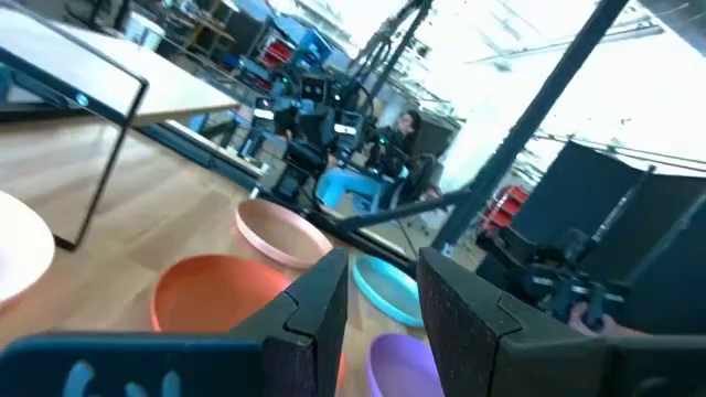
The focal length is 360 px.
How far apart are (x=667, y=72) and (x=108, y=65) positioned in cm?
373.2

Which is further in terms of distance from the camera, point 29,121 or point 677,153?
point 677,153

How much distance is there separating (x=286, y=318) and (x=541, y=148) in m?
4.429

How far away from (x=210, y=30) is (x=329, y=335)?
5.195 metres

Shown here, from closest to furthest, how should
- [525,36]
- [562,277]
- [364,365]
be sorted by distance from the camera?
[364,365] < [562,277] < [525,36]

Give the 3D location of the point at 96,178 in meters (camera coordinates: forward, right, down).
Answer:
(0.470, -0.344, -0.031)

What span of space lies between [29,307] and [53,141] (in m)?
0.323

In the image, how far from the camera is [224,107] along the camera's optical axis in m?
0.584

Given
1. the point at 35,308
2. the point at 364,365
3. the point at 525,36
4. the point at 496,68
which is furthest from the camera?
the point at 496,68

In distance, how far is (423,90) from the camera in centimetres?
469.2

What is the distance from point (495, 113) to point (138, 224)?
4.755m

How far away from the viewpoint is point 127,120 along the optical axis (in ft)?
0.983

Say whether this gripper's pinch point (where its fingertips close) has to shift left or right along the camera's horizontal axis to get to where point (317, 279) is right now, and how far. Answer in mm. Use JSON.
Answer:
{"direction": "left", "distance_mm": 19}

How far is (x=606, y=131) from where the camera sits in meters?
3.551

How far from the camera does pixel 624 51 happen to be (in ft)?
9.527

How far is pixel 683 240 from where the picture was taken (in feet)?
5.076

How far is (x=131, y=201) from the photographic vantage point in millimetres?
469

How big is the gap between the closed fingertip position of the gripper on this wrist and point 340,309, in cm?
3.1

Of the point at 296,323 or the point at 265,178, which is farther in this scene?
the point at 265,178

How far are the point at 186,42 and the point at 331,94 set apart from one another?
4.792m

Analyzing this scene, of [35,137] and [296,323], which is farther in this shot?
[35,137]

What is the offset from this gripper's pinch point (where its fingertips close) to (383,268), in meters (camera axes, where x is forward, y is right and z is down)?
(0.633, 0.048, 0.120)

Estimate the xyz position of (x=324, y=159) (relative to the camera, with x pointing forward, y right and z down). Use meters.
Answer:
(0.743, -0.063, -0.087)

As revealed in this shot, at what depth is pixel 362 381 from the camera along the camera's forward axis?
0.404m

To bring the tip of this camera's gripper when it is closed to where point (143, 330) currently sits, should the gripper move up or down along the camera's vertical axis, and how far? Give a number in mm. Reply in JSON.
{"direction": "down", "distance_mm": 92}

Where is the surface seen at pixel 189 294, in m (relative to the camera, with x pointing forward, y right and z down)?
(0.354, -0.165, 0.093)

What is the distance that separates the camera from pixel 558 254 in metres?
0.804
